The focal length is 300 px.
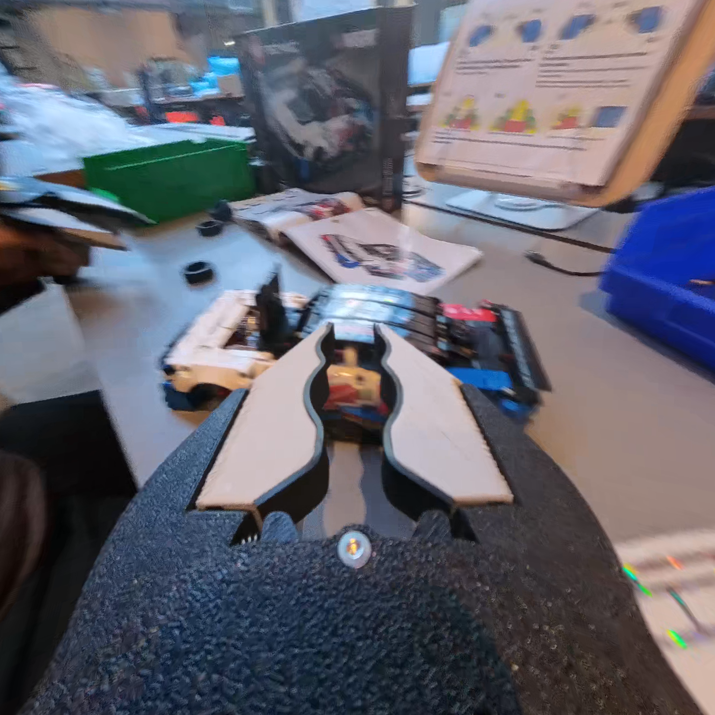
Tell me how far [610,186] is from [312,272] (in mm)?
403

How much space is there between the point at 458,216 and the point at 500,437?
1.864ft

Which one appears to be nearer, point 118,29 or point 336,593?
point 336,593

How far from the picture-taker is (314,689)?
38mm

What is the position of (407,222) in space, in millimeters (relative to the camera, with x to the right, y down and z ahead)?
(91, -242, 540)

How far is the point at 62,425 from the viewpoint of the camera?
1.335 ft

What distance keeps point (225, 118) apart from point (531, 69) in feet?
13.71

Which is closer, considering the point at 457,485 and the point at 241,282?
the point at 457,485

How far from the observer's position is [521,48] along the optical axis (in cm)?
42.8

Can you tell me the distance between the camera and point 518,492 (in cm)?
6.5

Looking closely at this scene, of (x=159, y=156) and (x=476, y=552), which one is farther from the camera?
(x=159, y=156)

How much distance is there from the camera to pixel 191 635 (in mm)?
42

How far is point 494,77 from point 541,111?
9.7 cm

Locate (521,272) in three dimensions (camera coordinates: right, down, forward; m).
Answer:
(0.214, -0.111, 0.391)

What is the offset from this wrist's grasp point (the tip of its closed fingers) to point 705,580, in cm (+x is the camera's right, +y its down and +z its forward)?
(17.8, 12.8, 0.0)

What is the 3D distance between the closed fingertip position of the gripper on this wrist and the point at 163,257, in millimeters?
480

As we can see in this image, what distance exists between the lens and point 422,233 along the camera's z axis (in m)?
0.49

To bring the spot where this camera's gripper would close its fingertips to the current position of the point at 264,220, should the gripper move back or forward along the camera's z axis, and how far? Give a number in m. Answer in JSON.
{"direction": "forward", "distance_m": 0.346}

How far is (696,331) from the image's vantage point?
24.7cm

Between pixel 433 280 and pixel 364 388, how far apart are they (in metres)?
0.24

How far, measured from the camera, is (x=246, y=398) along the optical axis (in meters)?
0.09

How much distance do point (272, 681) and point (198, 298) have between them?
0.42 meters

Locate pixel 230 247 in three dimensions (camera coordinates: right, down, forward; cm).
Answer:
(-21.0, -18.2, 49.7)

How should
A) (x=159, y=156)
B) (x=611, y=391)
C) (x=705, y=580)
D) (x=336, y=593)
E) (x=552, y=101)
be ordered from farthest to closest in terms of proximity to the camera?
(x=159, y=156)
(x=552, y=101)
(x=611, y=391)
(x=705, y=580)
(x=336, y=593)

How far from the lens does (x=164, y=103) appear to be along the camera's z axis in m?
3.70

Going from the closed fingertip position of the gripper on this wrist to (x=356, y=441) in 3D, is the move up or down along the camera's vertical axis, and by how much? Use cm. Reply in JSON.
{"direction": "down", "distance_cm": 7.6}

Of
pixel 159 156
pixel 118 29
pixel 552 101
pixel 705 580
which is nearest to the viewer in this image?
pixel 705 580
